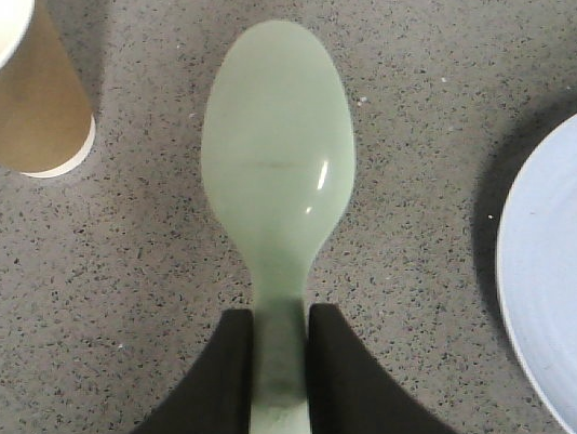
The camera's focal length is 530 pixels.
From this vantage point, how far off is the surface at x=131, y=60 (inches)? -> 13.2 inches
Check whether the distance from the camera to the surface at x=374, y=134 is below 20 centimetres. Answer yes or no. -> no
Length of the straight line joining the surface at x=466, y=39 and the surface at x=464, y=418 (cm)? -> 23.3 centimetres
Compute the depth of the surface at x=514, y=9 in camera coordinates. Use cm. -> 35.9 centimetres
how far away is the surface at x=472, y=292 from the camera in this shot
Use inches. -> 12.3 inches
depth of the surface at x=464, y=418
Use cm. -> 29.6 centimetres
